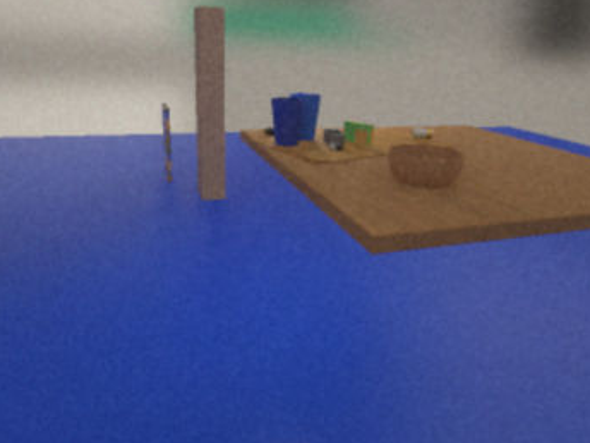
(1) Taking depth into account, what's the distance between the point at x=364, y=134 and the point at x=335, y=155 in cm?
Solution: 17.1 cm
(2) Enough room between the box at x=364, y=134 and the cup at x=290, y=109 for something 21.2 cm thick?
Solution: no
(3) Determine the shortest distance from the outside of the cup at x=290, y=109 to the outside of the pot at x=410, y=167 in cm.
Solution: 27.7 cm
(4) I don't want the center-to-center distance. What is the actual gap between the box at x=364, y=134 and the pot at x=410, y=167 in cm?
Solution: 24.0 cm
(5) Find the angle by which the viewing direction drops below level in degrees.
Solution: 20°
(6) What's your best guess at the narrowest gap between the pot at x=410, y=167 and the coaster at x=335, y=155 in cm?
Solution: 11.5 cm
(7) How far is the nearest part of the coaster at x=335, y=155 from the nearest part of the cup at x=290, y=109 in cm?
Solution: 7.4 cm
